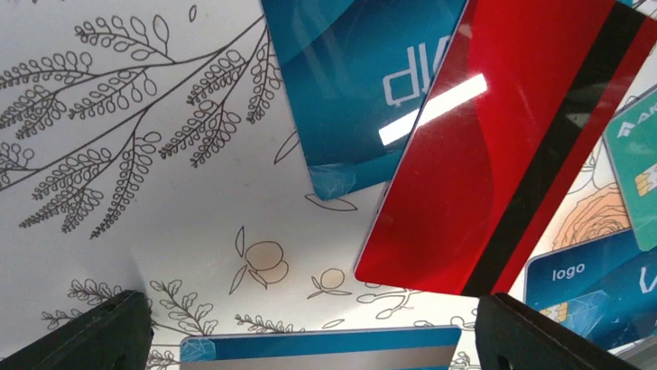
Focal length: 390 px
Question: As pictured, are the gripper fingers to the left or the right of the red card at (550, 47)?
[A] right [B] left
Answer: [B] left

Question: Assuming the gripper stays put, which way should the teal VIP card at (646, 132) be moved to align with it? Pick left or right.
[A] right [B] left
Answer: [B] left

Question: Down or up in the picture: which way must the teal VIP card at (646, 132) go to end up at the red card at (550, 47)?
[A] up [B] down
Answer: [A] up

